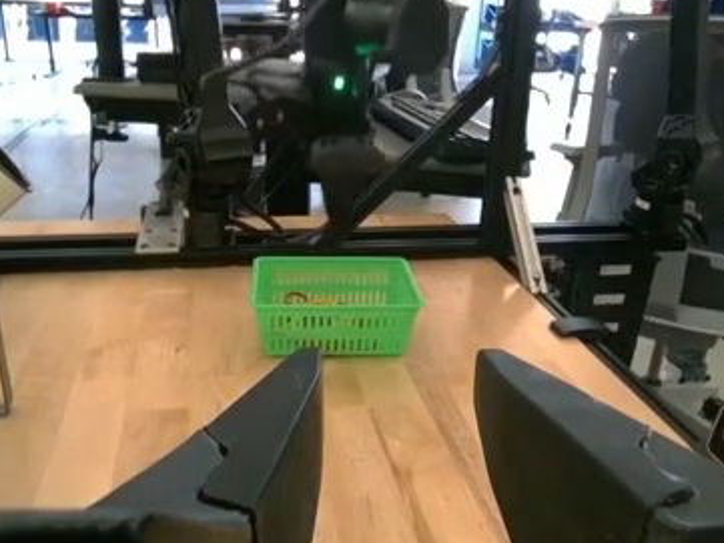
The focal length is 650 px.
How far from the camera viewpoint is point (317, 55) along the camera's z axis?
0.55 meters

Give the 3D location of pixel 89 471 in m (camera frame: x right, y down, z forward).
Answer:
(-0.186, 0.136, 0.437)

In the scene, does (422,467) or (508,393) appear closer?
(508,393)

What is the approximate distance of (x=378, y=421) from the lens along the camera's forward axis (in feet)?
1.66

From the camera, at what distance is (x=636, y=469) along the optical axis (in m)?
0.07

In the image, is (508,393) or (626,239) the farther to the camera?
(626,239)

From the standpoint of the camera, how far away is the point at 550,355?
0.61 m

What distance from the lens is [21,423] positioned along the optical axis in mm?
480

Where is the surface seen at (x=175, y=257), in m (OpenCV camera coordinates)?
(-0.218, -0.017, 0.753)

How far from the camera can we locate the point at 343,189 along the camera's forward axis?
0.59 meters

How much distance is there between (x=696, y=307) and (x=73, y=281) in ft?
3.10

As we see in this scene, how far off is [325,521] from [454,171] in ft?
2.23

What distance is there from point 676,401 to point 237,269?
476 millimetres

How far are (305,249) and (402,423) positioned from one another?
333 mm

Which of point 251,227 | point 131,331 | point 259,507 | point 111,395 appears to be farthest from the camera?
point 251,227

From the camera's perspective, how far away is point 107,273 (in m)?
0.73

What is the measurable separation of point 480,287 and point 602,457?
0.69 m

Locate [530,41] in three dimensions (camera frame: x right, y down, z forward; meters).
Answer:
(0.190, -0.261, 0.733)

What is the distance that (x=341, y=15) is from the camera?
0.51 m

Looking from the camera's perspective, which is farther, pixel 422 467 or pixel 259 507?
pixel 422 467

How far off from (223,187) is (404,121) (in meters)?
0.54

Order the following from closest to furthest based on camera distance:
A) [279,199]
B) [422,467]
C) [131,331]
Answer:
[422,467] → [131,331] → [279,199]

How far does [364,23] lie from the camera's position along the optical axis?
0.49 meters
